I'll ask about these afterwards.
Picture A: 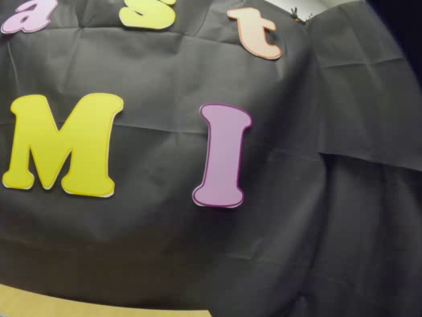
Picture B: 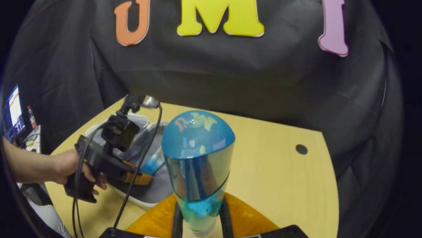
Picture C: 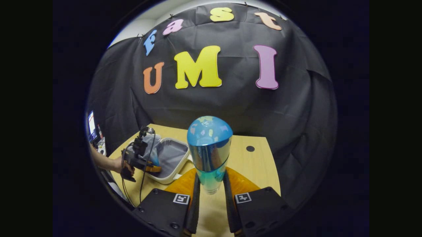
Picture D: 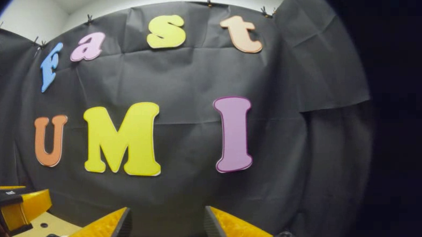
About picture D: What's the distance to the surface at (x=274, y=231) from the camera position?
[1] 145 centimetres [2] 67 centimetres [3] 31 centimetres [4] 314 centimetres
2
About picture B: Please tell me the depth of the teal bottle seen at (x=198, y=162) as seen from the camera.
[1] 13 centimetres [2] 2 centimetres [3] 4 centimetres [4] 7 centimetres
4
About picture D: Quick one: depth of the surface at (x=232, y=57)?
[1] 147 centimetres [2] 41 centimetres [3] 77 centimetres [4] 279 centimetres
3
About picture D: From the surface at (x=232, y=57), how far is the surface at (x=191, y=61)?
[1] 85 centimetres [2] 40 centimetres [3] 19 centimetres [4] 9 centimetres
3
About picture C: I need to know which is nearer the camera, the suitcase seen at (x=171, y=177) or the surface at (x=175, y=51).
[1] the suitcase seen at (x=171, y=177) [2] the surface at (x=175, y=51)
1
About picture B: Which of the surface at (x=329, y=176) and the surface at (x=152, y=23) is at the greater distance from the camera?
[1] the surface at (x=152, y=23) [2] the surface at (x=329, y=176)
1
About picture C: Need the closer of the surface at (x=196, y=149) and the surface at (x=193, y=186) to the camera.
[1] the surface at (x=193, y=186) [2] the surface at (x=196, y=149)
2
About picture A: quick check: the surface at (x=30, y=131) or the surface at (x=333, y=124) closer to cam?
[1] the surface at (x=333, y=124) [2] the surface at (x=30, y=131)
2
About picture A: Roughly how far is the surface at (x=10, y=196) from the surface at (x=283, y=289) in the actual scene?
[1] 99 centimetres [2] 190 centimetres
1
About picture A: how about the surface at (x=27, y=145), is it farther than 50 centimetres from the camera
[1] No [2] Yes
2
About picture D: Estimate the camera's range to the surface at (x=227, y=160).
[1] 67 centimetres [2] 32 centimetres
1
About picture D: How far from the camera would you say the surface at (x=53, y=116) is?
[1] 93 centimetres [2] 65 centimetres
2
